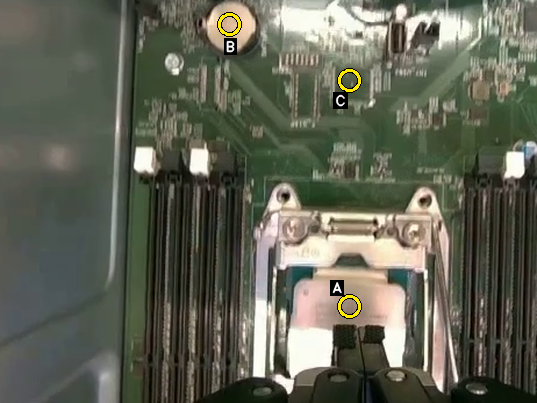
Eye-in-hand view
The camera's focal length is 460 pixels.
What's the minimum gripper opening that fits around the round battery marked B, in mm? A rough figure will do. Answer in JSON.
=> {"answer_mm": 21}
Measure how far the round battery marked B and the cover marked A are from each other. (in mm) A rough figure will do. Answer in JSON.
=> {"answer_mm": 118}
